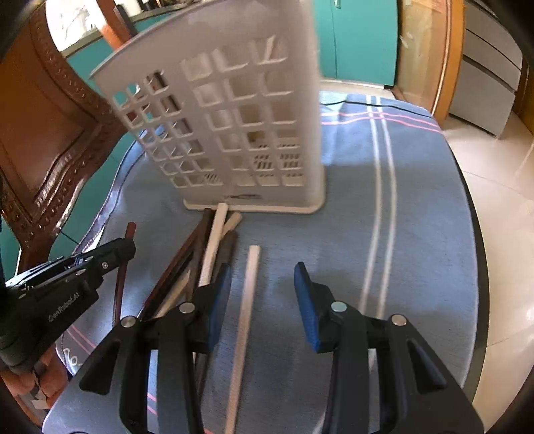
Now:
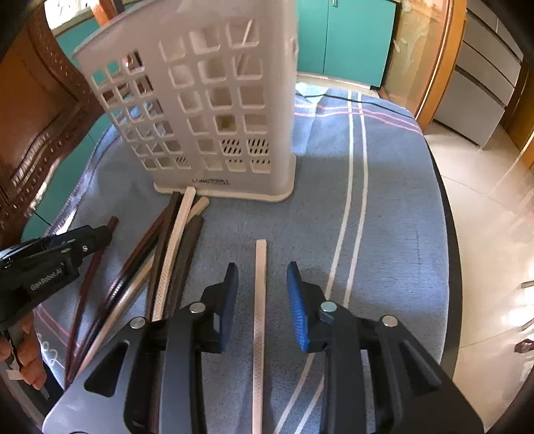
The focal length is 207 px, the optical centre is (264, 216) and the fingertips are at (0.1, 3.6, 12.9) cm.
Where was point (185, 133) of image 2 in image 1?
[214, 150]
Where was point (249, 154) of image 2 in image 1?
[280, 168]
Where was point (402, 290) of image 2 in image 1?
[432, 293]
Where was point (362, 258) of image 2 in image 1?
[394, 263]
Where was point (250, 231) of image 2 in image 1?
[284, 243]
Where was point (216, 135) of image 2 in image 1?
[246, 151]
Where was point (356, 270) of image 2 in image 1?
[389, 275]
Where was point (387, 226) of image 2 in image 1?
[416, 230]
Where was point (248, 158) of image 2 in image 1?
[279, 172]
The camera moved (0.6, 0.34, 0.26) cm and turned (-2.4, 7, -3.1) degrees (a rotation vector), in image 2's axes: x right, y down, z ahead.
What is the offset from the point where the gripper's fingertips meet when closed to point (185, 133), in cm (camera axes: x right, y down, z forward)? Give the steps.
In image 1: (214, 150)
Lens distortion: too large to triangulate
Depth ≈ 11.6 cm
Right of the camera ≈ -5.0 cm
Down from the camera ≈ -5.3 cm
Offset = (right, down, depth) - fingertips = (-5.0, -5.3, 11.6) - (0.1, 3.6, 12.9) = (-5.1, -8.9, -1.3) cm
Would closing now pinch that exact spot? no
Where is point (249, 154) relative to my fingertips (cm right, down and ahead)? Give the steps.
In image 1: (280, 168)
Lens distortion: small
Corrected for the turn = (280, 168) rotated by (2.4, -7, 3.1) degrees = (258, 159)
Parallax in x = 258 - 249 = 9 px, too small to triangulate
Depth ≈ 12.5 cm
Right of the camera ≈ -0.9 cm
Down from the camera ≈ -3.9 cm
Offset = (right, down, depth) - fingertips = (-0.9, -3.9, 12.5) - (0.1, 3.6, 12.9) = (-1.0, -7.5, -0.4) cm
Would closing now pinch that exact spot? no
